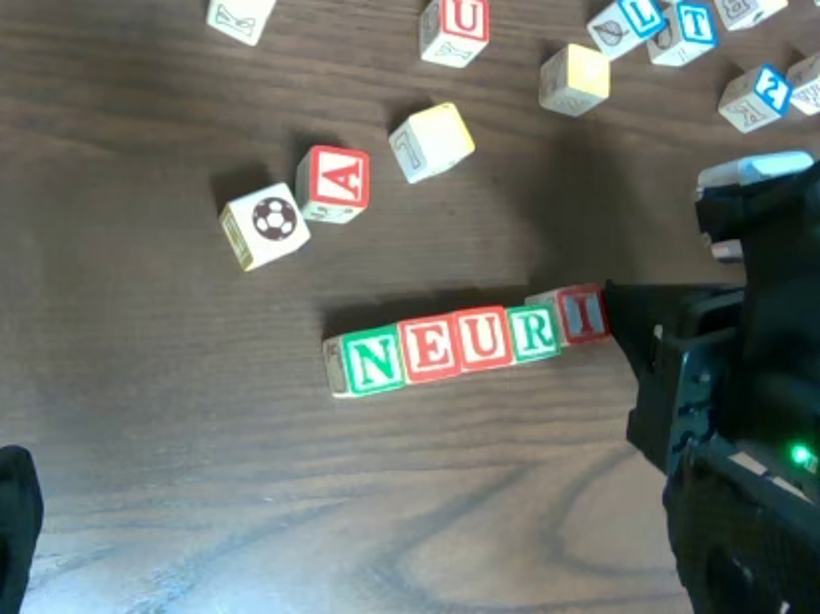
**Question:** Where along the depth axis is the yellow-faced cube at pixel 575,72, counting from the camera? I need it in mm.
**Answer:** 385

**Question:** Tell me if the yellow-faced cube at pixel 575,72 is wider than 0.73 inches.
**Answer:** yes

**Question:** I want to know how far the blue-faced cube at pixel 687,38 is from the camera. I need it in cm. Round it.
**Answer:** 43

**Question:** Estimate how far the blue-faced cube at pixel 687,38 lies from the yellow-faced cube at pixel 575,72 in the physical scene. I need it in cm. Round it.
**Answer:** 10

